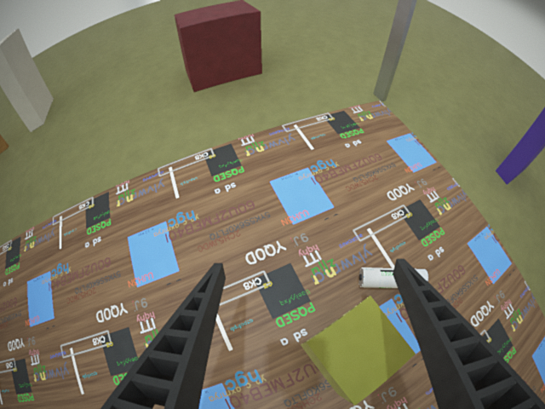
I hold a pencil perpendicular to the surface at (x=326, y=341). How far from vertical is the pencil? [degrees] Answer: 0 degrees
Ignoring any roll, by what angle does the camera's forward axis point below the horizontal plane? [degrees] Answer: 58 degrees
